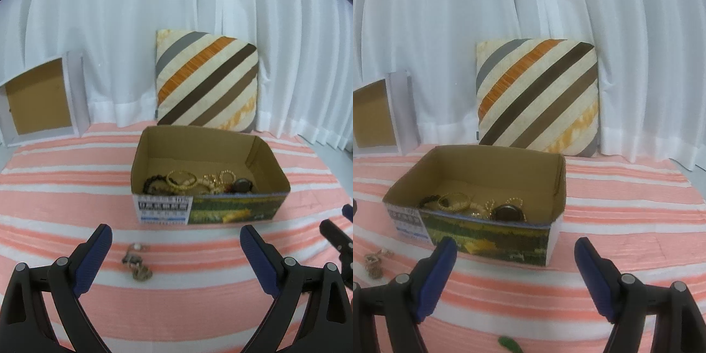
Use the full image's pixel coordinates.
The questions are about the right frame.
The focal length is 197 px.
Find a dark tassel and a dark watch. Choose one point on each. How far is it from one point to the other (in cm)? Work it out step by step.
Dark tassel: pixel (515, 349), depth ≈ 15.8 cm
Dark watch: pixel (508, 212), depth ≈ 30.3 cm
Gap in the image plane ≈ 13.8 cm
Depth gap = 30.3 - 15.8 = 14.5 cm
Straight-line distance = sqrt(gap in the image plane^2 + depth gap^2) = sqrt(13.8^2 + 14.5^2) = 20.0 cm
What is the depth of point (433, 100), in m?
0.608
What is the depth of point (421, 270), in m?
0.077
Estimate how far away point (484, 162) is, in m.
0.412
